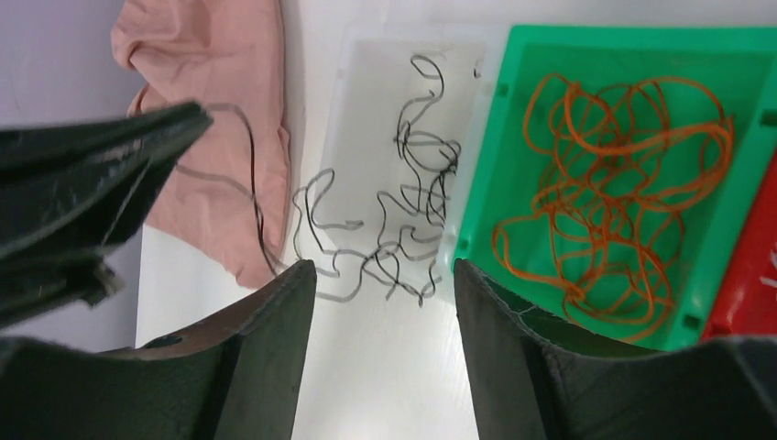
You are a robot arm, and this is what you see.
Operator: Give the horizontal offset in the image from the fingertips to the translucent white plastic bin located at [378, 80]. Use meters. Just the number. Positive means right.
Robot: -0.005
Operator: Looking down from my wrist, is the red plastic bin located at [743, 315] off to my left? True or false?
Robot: false
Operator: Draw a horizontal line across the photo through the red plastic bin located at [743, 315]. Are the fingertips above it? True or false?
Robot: true
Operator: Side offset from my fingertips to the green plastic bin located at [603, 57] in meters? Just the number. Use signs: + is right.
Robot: 0.111
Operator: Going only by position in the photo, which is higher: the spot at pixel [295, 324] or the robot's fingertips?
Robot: the robot's fingertips
